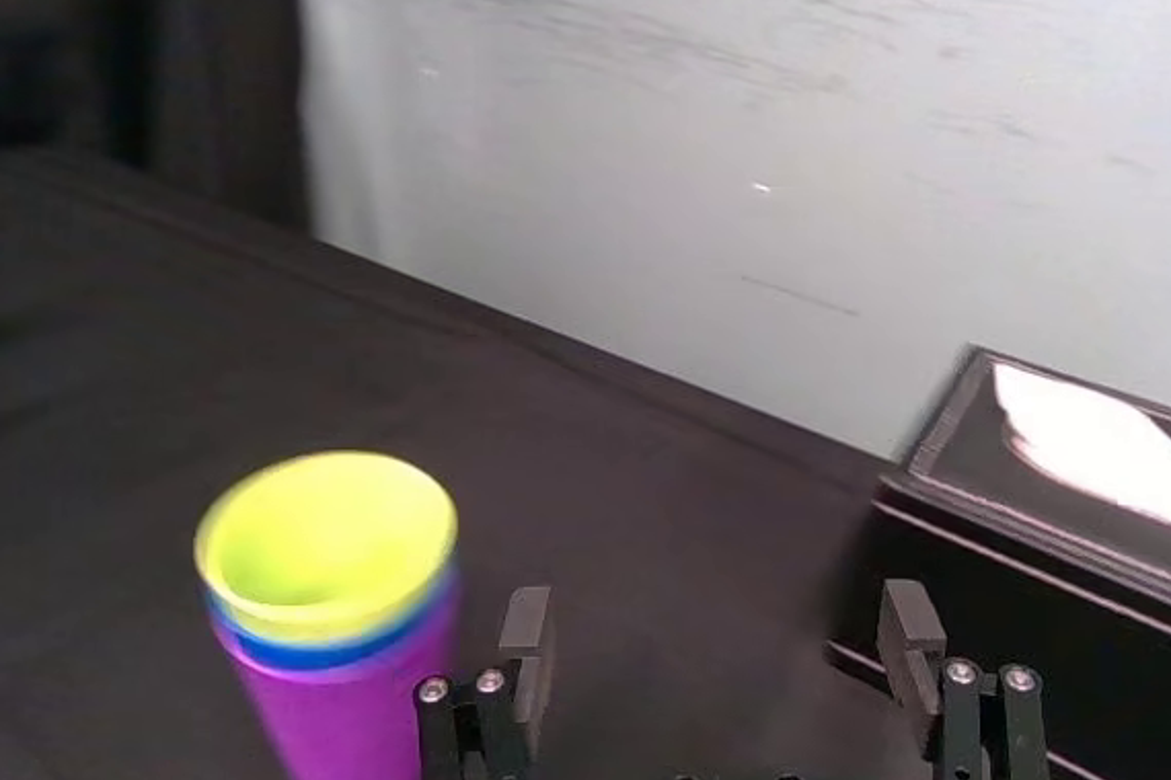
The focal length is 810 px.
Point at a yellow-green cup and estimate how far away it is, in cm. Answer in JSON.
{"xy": [321, 547], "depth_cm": 24.1}
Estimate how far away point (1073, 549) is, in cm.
25.6
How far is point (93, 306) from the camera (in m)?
0.509
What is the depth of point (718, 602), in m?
0.348
